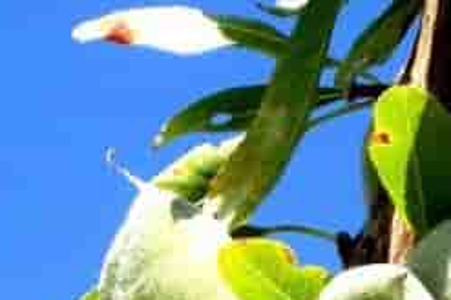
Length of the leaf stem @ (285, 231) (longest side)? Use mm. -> 19 millimetres
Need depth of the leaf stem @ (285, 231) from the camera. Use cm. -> 49.2 centimetres
